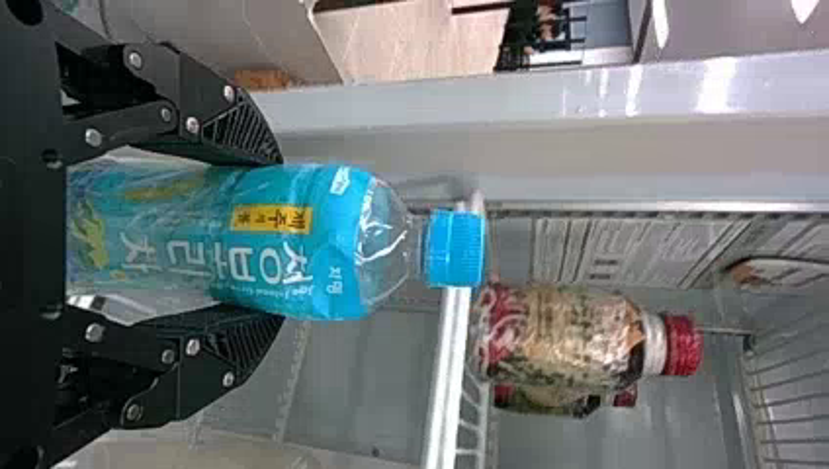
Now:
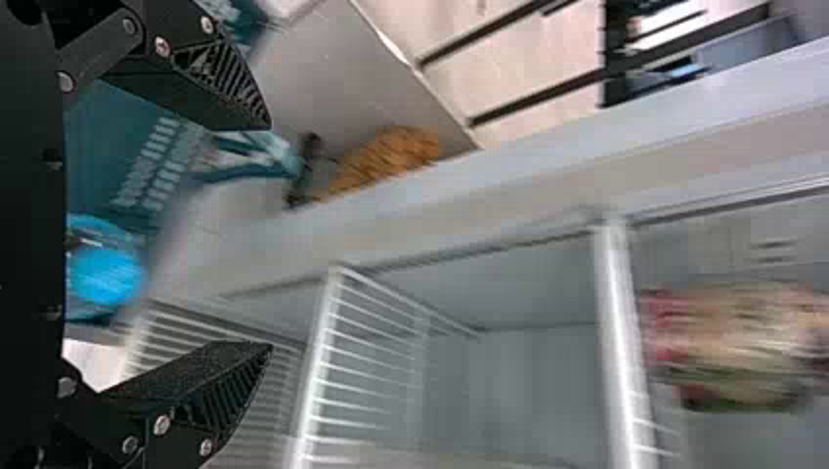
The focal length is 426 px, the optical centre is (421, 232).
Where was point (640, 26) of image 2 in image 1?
[531, 57]
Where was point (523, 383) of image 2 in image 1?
[348, 365]
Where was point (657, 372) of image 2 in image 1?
[482, 370]
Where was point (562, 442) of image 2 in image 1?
[374, 429]
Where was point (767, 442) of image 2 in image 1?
[555, 441]
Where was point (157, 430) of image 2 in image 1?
on the gripper
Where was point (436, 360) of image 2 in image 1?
hidden
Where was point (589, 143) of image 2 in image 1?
[468, 105]
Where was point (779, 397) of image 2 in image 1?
[577, 403]
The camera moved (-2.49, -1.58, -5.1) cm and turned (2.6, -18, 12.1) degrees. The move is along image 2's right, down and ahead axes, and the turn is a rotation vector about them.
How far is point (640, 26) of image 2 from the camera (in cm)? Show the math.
Same point in image 1: (531, 57)
Lens distortion: small
Without the rotation = (531, 57) rotated by (-2.6, 18, -12.1) degrees = (642, 22)
Parallax in y = 22 - 26 = -4 px, too small to triangulate
Estimated depth ≈ 395.3 cm
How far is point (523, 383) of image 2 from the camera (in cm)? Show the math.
Same point in image 1: (348, 365)
Lens distortion: small
Without the rotation = (348, 365) rotated by (-2.6, 18, -12.1) degrees = (514, 386)
Parallax in x = 514 - 523 = -9 px, too small to triangulate
Estimated depth ≈ 63.8 cm
